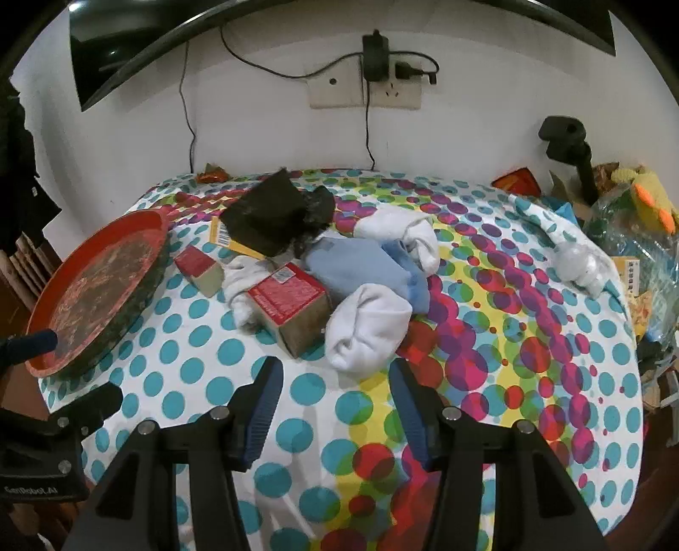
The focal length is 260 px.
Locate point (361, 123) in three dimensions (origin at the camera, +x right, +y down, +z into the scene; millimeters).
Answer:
(41, -264, 343)

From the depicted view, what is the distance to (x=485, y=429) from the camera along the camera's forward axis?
0.068 m

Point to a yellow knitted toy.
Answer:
[649, 190]

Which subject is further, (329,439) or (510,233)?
(510,233)

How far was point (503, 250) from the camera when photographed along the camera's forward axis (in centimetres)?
24.8

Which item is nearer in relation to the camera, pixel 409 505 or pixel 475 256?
pixel 409 505

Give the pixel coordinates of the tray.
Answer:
[98,276]

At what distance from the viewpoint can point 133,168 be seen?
478mm

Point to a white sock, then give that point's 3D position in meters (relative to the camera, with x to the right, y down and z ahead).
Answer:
(366,335), at (0.018, 0.025, 0.148)

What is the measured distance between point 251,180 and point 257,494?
462 mm

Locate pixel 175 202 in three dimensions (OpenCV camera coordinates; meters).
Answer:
(-0.300, -0.170, 0.404)

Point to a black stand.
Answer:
[568, 144]

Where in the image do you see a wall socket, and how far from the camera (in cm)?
(382, 97), 29.8 cm

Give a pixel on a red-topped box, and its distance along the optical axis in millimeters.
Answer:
[292,305], 166 millimeters

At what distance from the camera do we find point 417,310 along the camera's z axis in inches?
7.51

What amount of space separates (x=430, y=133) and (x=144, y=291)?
442 mm

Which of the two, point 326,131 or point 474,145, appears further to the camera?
point 326,131

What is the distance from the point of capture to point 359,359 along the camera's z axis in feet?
0.480

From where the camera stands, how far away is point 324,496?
0.121m

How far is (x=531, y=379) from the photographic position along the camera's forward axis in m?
0.150

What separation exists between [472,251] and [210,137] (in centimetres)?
49.3

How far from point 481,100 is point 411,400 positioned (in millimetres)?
410

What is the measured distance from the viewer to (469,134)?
30.7 centimetres
